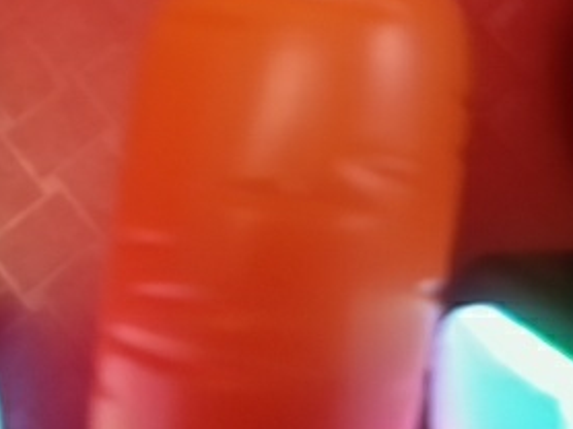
Would you say the spot at pixel 538,36 sits under 3 centimeters away from the camera? No.
Range to the spot at pixel 25,421, in centimeters? Roughly 6.7 centimeters.
So how far away from us is the spot at pixel 56,159 in this picture, in centimeters? Roughly 6.8 centimeters.
What is the depth value of the spot at pixel 571,52, in centimeters? Roughly 8.1 centimeters.
i need the depth for the spot at pixel 36,201
[centimeters] Roughly 6.7 centimeters.
Give me the depth of the spot at pixel 83,141. [centimeters] Roughly 6.8 centimeters.
